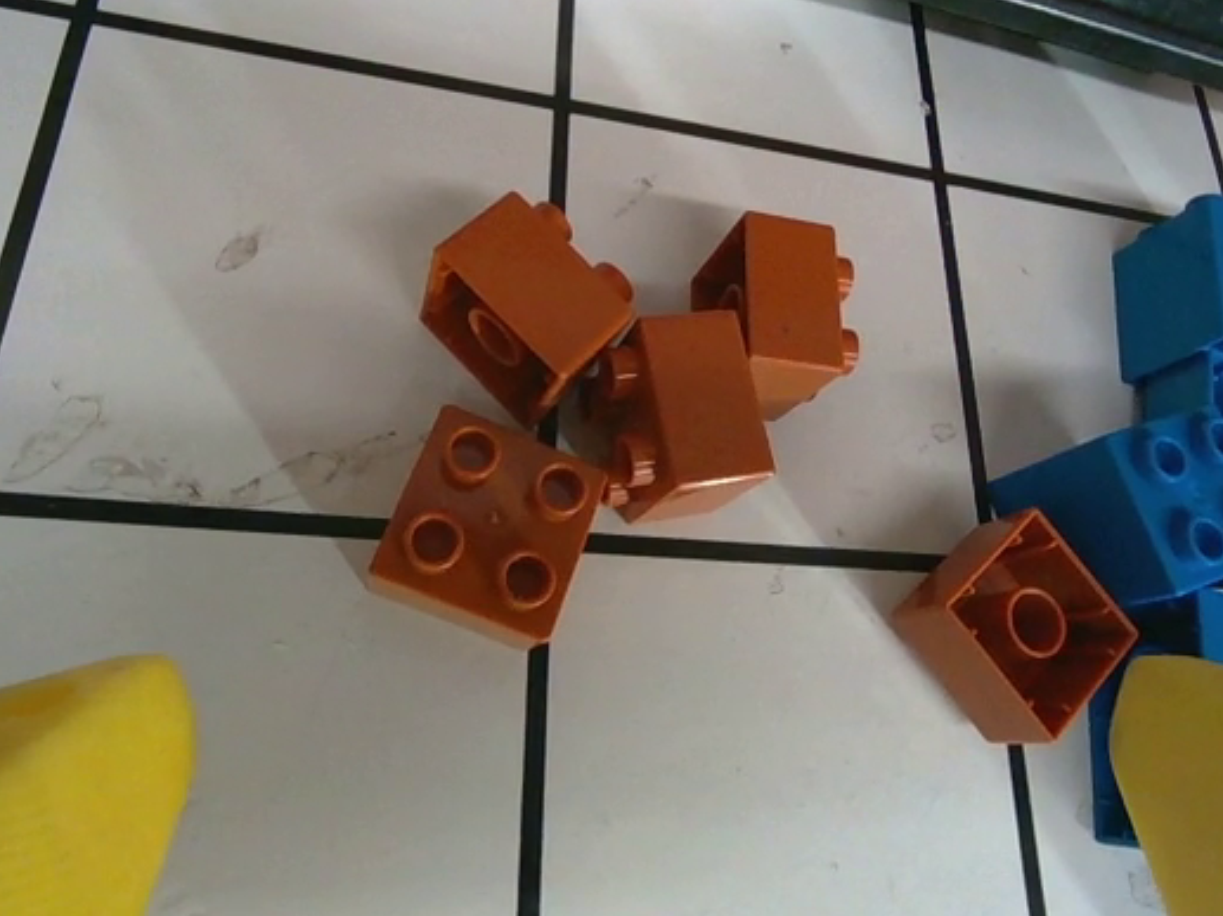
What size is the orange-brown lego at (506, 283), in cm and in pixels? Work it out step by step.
Actual size ~ 3.3 cm
Opposite edges: (454, 231), (588, 365)
Size in the image = sqrt((588 - 454)**2 + (365 - 231)**2) = 190 px
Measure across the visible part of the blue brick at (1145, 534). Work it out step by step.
Actual size ~ 3.0 cm
Opposite edges: (1107, 437), (1170, 595)
Size in the image = sqrt((1170 - 1107)**2 + (595 - 437)**2) = 170 px
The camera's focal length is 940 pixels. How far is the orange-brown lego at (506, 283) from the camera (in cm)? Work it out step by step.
Depth = focal length * actual size / size in the image = 940 * 3.3 / 190 = 16.3 cm
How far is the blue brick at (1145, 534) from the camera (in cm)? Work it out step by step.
Depth = focal length * actual size / size in the image = 940 * 3.0 / 170 = 16.6 cm
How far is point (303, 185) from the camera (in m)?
0.189
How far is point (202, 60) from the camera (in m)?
0.192
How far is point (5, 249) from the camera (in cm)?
16.8
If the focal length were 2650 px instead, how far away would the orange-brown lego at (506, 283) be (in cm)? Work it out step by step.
Depth = focal length * actual size / size in the image = 2650 * 3.3 / 190 = 46.0 cm
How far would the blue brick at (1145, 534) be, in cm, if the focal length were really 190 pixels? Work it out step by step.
Depth = focal length * actual size / size in the image = 190 * 3.0 / 170 = 3.4 cm
